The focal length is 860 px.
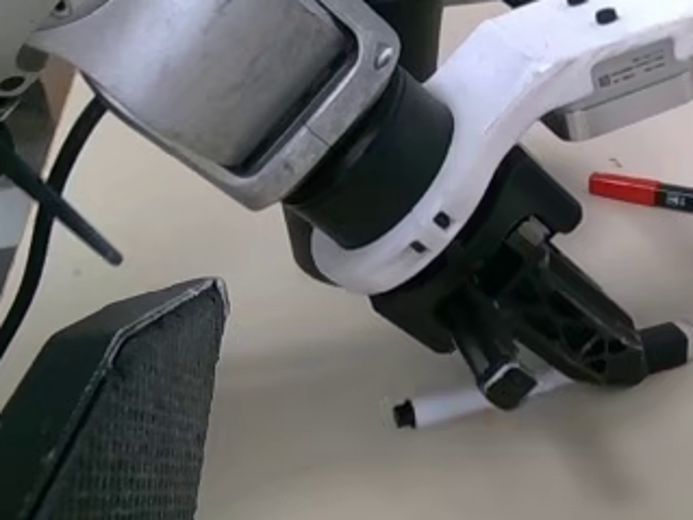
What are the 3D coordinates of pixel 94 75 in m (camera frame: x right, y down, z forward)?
(-0.054, -0.040, 0.189)

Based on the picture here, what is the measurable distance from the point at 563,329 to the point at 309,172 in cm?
8.5

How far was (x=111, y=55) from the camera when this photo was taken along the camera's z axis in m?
0.19

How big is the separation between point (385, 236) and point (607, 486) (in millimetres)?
101

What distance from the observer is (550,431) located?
10.46 inches

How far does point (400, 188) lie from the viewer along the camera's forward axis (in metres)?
0.21

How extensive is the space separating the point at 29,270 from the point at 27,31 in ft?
0.39

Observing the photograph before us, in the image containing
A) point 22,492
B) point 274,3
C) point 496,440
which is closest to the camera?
point 22,492

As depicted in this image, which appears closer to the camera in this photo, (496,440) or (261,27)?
(261,27)

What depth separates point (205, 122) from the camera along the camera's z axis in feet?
0.65

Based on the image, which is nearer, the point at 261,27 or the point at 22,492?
the point at 22,492

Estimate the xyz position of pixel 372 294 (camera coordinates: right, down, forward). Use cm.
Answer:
(0.8, 1.0, 23.8)

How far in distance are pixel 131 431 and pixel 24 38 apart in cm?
13.4

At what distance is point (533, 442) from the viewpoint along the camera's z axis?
0.26 meters

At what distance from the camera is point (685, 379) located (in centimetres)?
27.7

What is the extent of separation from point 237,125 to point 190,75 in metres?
0.02

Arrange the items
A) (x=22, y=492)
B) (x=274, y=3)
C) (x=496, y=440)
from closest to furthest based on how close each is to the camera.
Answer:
(x=22, y=492) < (x=274, y=3) < (x=496, y=440)

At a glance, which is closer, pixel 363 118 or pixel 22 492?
pixel 22 492

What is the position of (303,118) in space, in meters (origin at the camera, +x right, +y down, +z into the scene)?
(-0.010, -0.033, 0.201)

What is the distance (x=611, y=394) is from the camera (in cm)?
27.6

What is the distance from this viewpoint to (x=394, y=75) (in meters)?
0.21

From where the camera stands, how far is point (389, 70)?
0.20 metres

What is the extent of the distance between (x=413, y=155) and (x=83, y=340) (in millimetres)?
142
